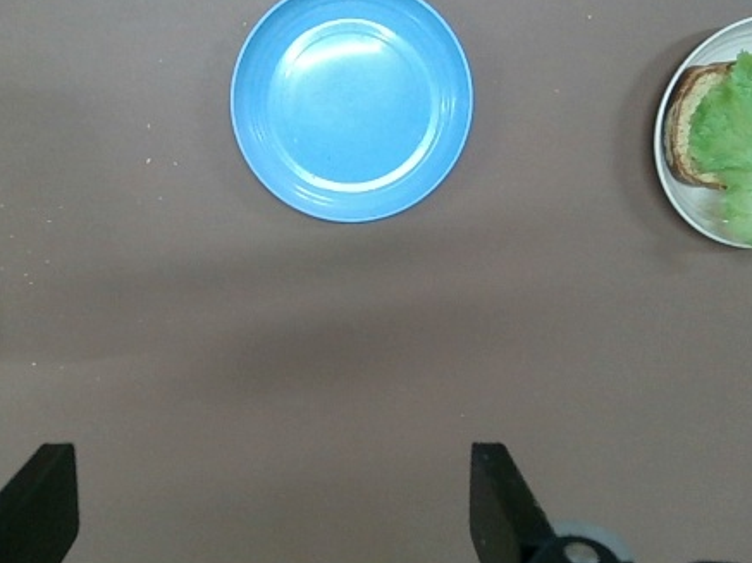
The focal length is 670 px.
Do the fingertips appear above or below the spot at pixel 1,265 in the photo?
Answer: In the photo, the fingertips are below the spot at pixel 1,265.
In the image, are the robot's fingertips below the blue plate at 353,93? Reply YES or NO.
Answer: YES.
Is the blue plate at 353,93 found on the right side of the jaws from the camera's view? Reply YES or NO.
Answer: YES
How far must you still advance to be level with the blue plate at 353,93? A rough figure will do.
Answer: About 41 centimeters, forward only.
